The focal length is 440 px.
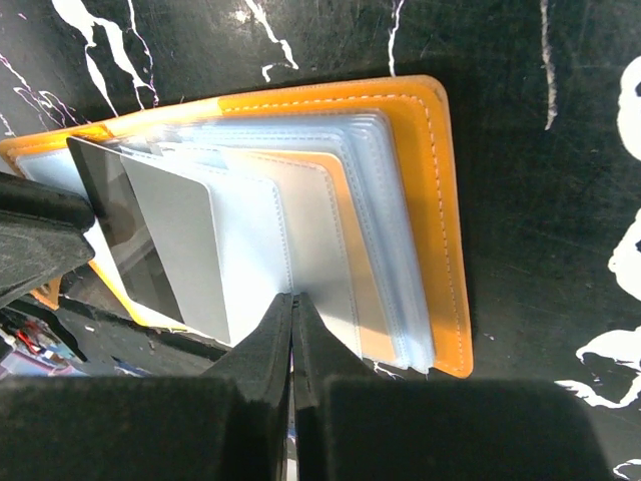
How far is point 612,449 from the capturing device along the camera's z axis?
6.21 inches

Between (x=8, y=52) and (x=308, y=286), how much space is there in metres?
0.12

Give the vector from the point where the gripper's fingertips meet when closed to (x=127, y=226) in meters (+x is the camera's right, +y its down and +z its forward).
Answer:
(-0.060, -0.025, 0.004)

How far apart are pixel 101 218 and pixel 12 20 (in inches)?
2.63

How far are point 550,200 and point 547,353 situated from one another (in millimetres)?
59

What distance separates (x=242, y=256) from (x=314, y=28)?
0.07 metres

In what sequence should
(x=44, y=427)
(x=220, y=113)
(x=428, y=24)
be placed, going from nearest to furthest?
1. (x=44, y=427)
2. (x=428, y=24)
3. (x=220, y=113)

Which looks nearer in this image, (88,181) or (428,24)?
(428,24)

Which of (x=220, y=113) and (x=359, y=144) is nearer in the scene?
(x=359, y=144)

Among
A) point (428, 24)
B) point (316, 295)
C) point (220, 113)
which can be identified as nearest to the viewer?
point (428, 24)

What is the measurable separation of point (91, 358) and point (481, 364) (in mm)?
356

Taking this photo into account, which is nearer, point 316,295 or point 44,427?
point 44,427

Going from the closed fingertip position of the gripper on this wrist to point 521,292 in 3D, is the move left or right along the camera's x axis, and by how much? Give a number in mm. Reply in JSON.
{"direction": "right", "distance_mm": 65}

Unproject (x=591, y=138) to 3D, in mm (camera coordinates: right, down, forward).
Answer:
(53, -20, 87)

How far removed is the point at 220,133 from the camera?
0.359ft

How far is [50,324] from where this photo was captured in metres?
0.35

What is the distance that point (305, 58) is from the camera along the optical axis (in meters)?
0.10

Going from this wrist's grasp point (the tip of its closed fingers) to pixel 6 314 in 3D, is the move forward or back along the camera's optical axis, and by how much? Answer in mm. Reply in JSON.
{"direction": "forward", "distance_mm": 227}

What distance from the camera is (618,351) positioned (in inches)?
4.85

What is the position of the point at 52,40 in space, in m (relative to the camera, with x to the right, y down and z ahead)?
(-0.079, -0.059, 0.123)

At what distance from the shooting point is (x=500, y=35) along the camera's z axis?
0.08m

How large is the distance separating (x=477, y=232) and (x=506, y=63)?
4.4 centimetres

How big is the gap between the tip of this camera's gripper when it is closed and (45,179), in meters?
0.10

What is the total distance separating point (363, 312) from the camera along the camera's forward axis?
0.434 ft

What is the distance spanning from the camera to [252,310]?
0.515ft

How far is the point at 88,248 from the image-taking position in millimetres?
146

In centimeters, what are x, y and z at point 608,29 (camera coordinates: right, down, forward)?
(4.7, -3.5, 7.4)
